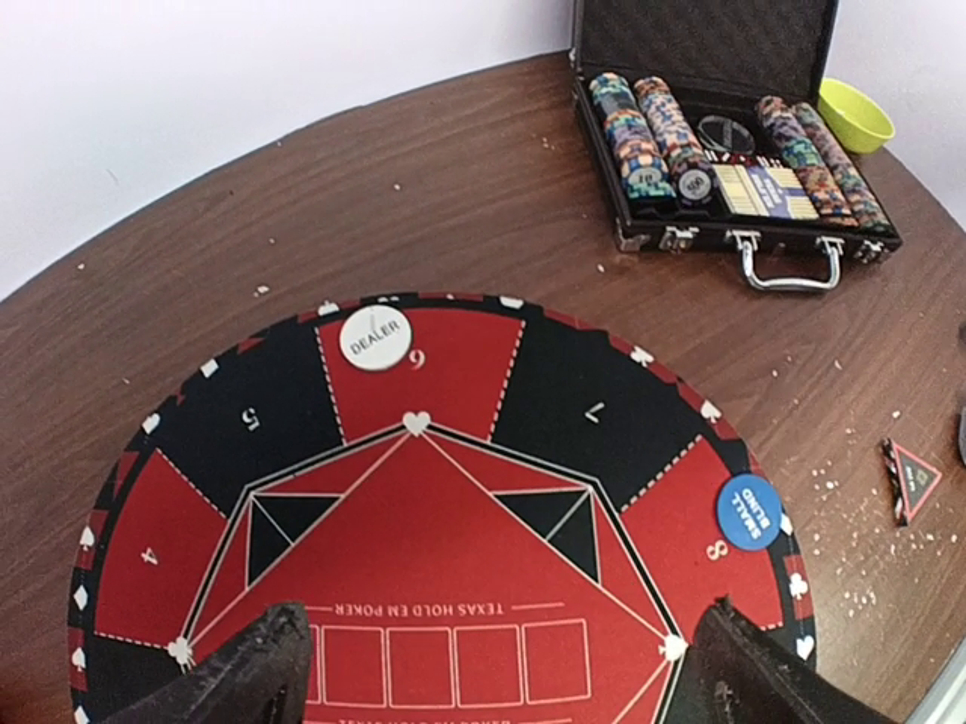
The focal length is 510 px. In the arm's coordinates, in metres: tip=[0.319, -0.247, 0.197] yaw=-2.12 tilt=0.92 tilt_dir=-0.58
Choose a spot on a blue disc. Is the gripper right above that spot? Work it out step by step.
Blue disc: pixel (746, 512)
Spot straight below the gripper: (491, 630)
Gap right in the image: about 0.158 m
Gap up in the image: about 0.062 m
Image right, in the arm's axes = (cos(yaw), sin(yaw)) = (cos(-2.12), sin(-2.12)) = (-0.522, -0.853)
Image up, in the arm's axes = (-sin(yaw), cos(yaw)) = (0.853, -0.522)
Move = gap right * image right + gap up * image up = 0.158 * (-0.522, -0.853) + 0.062 * (0.853, -0.522) = (-0.030, -0.167) m
Goal = tip + move = (0.319, -0.247) + (-0.030, -0.167) = (0.289, -0.414) m
Length of the move = sqrt((-0.030)^2 + (-0.167)^2) = 0.170 m
Lined up (within 0.02 m)? 0.170 >= 0.02, so no
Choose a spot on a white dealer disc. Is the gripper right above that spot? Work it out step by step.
White dealer disc: pixel (375, 335)
Spot straight below the gripper: (491, 630)
Gap right in the image: about -0.078 m
Gap up in the image: about 0.179 m
Image right, in the arm's axes = (cos(yaw), sin(yaw)) = (cos(-2.12), sin(-2.12)) = (-0.522, -0.853)
Image up, in the arm's axes = (-sin(yaw), cos(yaw)) = (0.853, -0.522)
Move = gap right * image right + gap up * image up = -0.078 * (-0.522, -0.853) + 0.179 * (0.853, -0.522) = (0.193, -0.027) m
Goal = tip + move = (0.319, -0.247) + (0.193, -0.027) = (0.512, -0.274) m
Length of the move = sqrt(0.193^2 + (-0.027)^2) = 0.195 m
Lined up (within 0.02 m)? 0.195 >= 0.02, so no
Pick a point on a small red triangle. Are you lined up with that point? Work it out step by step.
Small red triangle: pixel (912, 478)
Spot straight below the gripper: (491, 630)
Gap right in the image: about 0.316 m
Gap up in the image: about 0.072 m
Image right, in the arm's axes = (cos(yaw), sin(yaw)) = (cos(-2.12), sin(-2.12)) = (-0.522, -0.853)
Image up, in the arm's axes = (-sin(yaw), cos(yaw)) = (0.853, -0.522)
Move = gap right * image right + gap up * image up = 0.316 * (-0.522, -0.853) + 0.072 * (0.853, -0.522) = (-0.104, -0.307) m
Goal = tip + move = (0.319, -0.247) + (-0.104, -0.307) = (0.215, -0.554) m
Length of the move = sqrt((-0.104)^2 + (-0.307)^2) = 0.324 m
Lined up (within 0.02 m)? 0.324 >= 0.02, so no
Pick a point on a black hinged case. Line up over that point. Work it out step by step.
Black hinged case: pixel (755, 227)
Spot straight below the gripper: (491, 630)
Gap right in the image: about 0.203 m
Gap up in the image: about 0.273 m
Image right, in the arm's axes = (cos(yaw), sin(yaw)) = (cos(-2.12), sin(-2.12)) = (-0.522, -0.853)
Image up, in the arm's axes = (-sin(yaw), cos(yaw)) = (0.853, -0.522)
Move = gap right * image right + gap up * image up = 0.203 * (-0.522, -0.853) + 0.273 * (0.853, -0.522) = (0.127, -0.316) m
Goal = tip + move = (0.319, -0.247) + (0.127, -0.316) = (0.446, -0.563) m
Length of the move = sqrt(0.127^2 + (-0.316)^2) = 0.341 m
Lined up to begin with (within 0.02 m)? 0.341 >= 0.02, so no
